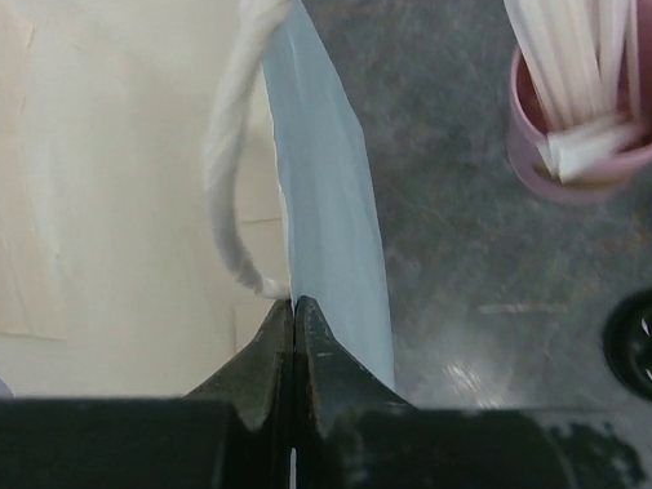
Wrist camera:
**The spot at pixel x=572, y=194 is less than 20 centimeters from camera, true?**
no

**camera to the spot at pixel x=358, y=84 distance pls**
It's roughly 50.5 centimeters from the lens.

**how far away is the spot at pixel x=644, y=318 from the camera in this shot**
It's roughly 39.5 centimeters from the lens.

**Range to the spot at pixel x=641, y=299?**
It's 40.3 centimeters away.

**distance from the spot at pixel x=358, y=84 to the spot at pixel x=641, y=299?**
Close to 31.1 centimeters.

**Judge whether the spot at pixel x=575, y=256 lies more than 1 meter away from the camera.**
no

